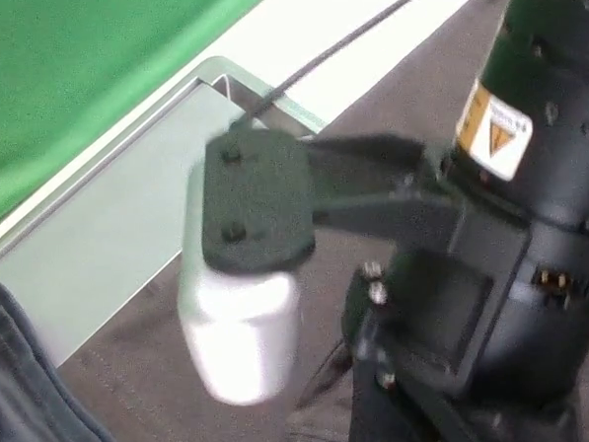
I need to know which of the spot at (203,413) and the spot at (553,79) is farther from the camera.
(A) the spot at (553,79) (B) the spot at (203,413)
(B) the spot at (203,413)
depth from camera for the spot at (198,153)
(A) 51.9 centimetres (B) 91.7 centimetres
(A) 51.9 centimetres
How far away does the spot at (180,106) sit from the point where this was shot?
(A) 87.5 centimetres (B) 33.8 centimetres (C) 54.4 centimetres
(C) 54.4 centimetres
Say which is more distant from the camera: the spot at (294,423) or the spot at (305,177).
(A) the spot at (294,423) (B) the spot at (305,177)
(A) the spot at (294,423)
